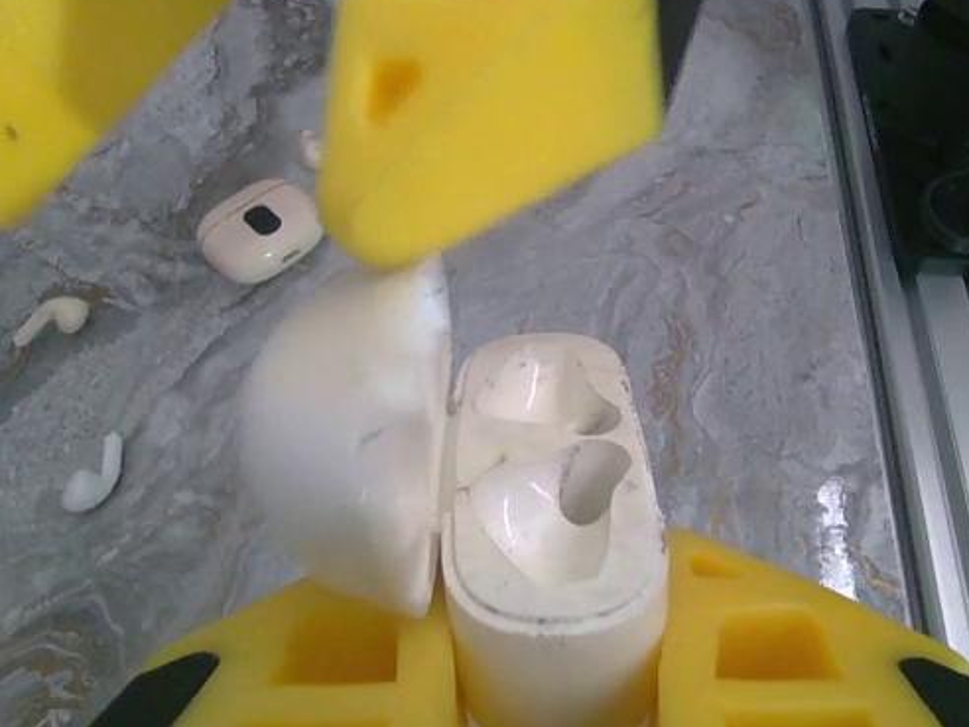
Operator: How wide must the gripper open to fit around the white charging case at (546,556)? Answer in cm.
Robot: about 4.1 cm
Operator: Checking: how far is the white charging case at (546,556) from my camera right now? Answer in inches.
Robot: about 2.6 in
